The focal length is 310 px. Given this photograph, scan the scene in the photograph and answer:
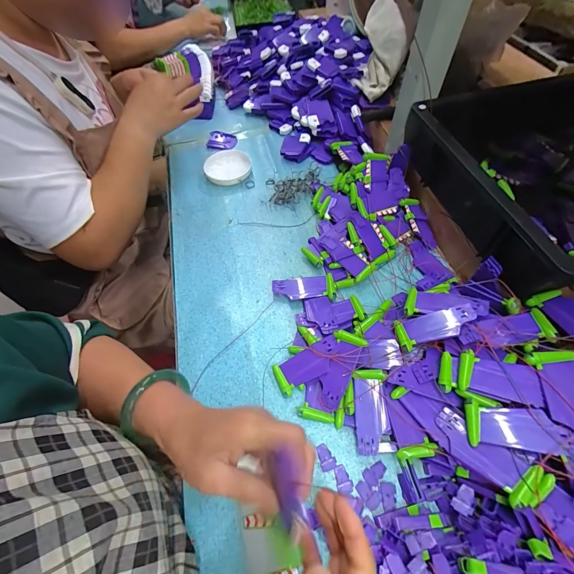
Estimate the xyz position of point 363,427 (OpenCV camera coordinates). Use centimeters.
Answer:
(8.6, 15.8, 34.4)

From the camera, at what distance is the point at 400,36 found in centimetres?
56.0

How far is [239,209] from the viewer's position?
0.56 metres

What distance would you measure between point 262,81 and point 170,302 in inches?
22.12

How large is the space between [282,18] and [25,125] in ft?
2.50

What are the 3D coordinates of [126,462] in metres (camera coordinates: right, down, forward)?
(-0.132, 0.144, 0.251)

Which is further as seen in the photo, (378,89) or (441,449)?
(378,89)

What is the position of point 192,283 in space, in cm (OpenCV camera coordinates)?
(-14.8, -0.6, 47.8)

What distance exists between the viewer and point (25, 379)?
0.23 m

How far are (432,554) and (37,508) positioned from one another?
1.024 ft

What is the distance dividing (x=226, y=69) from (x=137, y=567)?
3.068 ft

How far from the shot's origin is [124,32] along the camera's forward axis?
862mm

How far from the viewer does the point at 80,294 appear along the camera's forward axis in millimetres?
641

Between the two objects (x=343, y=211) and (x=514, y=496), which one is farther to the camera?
(x=343, y=211)

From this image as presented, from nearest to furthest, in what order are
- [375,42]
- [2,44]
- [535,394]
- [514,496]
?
[514,496] → [535,394] → [2,44] → [375,42]

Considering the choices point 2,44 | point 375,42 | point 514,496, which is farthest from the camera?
point 375,42

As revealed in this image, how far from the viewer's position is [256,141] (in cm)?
67.1

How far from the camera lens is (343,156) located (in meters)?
0.56

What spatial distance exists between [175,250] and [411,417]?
42.4 cm

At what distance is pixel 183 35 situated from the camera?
91.9cm

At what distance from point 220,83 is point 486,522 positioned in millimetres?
995

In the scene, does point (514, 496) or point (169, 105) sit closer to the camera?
point (514, 496)

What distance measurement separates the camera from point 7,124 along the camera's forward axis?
0.38 m
